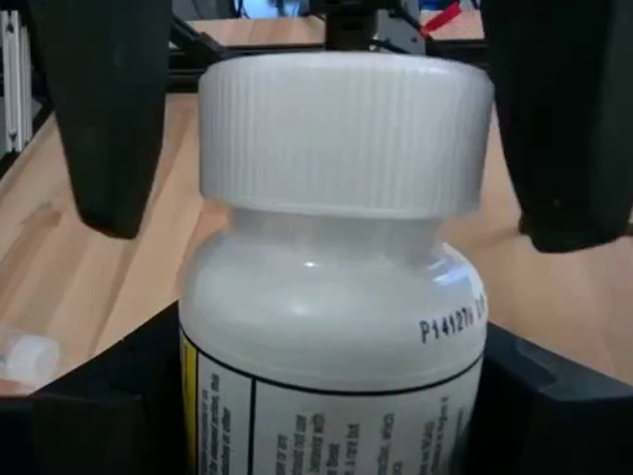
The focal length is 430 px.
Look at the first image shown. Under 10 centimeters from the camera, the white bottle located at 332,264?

Yes.

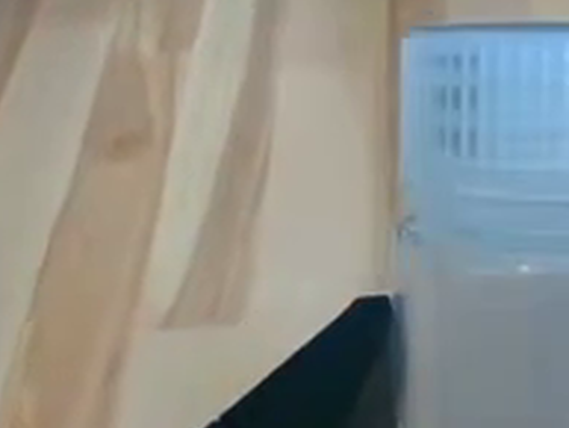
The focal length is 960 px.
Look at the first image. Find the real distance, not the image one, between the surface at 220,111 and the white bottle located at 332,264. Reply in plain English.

The direct distance between the surface at 220,111 and the white bottle located at 332,264 works out to 2.7 centimeters.

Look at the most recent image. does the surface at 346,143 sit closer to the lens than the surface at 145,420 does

No.

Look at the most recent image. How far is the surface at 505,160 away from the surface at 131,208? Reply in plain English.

The surface at 505,160 and the surface at 131,208 are 34.7 centimeters apart.

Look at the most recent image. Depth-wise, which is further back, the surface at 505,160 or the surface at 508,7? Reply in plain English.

Given the surface at 505,160 and the surface at 508,7, the farther one from the lens is the surface at 508,7.

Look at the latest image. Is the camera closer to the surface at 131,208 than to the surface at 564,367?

No.

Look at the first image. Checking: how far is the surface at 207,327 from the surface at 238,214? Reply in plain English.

distance from the surface at 207,327 to the surface at 238,214 is roughly 1.7 centimeters

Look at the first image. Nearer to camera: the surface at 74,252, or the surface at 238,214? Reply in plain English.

In the depth comparison of the surface at 74,252 and the surface at 238,214, the closer one is the surface at 238,214.

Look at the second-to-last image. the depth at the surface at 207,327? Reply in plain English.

The camera depth at the surface at 207,327 is 6.0 centimeters.

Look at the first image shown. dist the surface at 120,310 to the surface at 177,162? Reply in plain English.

Between the surface at 120,310 and the surface at 177,162, the distance is 16.9 centimeters.

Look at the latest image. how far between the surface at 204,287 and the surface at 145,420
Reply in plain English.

Taking depth into account, the surface at 204,287 and the surface at 145,420 are 5.9 centimeters apart.

